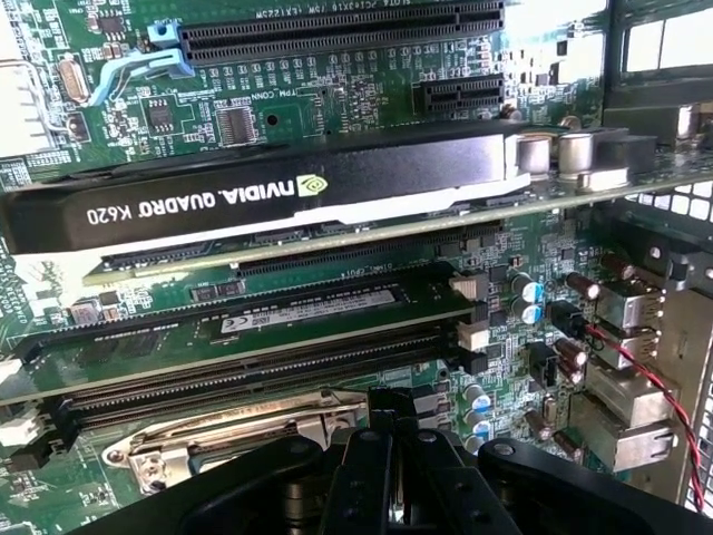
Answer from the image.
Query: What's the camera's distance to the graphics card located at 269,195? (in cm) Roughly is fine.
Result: About 7 cm.
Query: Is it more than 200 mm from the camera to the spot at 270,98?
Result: No.
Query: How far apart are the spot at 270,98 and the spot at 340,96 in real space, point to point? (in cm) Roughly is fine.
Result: About 2 cm.
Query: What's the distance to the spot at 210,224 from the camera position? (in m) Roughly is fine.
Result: About 0.07 m.
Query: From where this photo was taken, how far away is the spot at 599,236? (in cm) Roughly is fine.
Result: About 17 cm.
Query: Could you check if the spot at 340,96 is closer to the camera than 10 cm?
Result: No.
